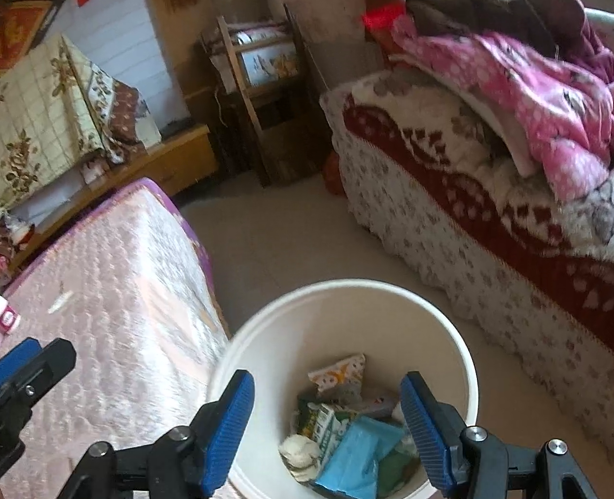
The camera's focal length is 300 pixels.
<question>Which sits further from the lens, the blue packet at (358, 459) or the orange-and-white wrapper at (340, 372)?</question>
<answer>The orange-and-white wrapper</answer>
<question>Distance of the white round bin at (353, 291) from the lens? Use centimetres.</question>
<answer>~33.7 cm</answer>
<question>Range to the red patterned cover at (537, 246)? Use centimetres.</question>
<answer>~32.7 cm</answer>
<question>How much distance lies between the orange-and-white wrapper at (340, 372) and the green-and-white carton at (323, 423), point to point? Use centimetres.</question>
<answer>~8.0 cm</answer>
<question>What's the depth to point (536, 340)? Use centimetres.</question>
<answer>~40.9 cm</answer>
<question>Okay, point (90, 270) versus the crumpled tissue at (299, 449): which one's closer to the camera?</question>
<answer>The crumpled tissue at (299, 449)</answer>
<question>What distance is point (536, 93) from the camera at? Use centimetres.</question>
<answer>~30.1 cm</answer>
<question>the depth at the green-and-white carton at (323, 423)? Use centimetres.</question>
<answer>~36.5 cm</answer>
